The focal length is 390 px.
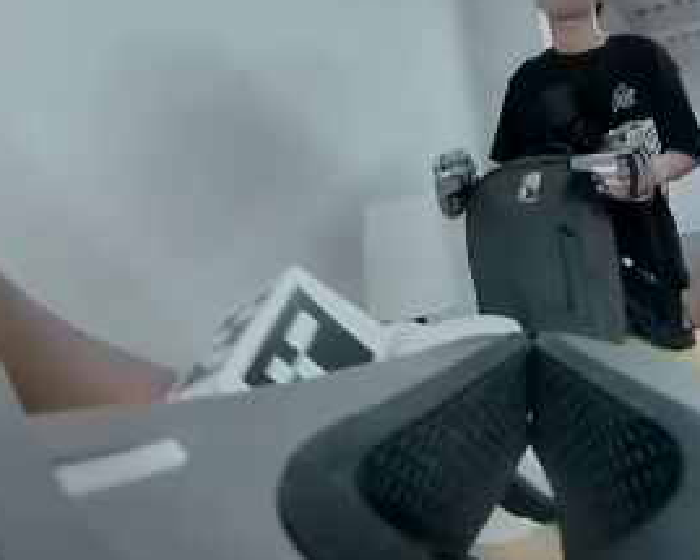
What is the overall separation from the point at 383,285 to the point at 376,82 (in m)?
0.631

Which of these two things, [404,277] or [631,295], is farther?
[631,295]

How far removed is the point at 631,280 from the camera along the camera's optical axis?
69.6 cm

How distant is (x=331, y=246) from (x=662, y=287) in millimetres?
718

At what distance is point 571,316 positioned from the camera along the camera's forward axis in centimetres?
67.0

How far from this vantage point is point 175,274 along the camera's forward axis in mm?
729

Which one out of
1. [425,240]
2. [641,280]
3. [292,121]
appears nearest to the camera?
[425,240]

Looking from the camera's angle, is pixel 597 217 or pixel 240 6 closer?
pixel 597 217

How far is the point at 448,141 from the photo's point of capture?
3.806 ft

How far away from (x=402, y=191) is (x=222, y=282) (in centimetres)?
50.4

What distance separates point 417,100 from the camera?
1069mm

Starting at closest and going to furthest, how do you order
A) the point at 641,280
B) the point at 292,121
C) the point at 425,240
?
1. the point at 425,240
2. the point at 641,280
3. the point at 292,121

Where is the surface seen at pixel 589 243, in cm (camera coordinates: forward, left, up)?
(61.9, -41.5, 4.5)

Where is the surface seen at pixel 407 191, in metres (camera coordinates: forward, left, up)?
(1.052, -0.144, 0.231)

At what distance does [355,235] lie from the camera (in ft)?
3.143

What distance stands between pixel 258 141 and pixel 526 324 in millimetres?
634

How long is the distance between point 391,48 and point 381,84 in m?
0.129

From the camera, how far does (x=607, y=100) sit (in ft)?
2.226

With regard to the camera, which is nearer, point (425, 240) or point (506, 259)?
point (425, 240)

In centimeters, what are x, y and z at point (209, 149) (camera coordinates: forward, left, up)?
(74.7, 26.8, 22.0)

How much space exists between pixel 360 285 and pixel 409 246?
39.4 cm

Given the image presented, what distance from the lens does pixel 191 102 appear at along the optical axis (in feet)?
2.347

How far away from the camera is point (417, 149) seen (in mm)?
1074
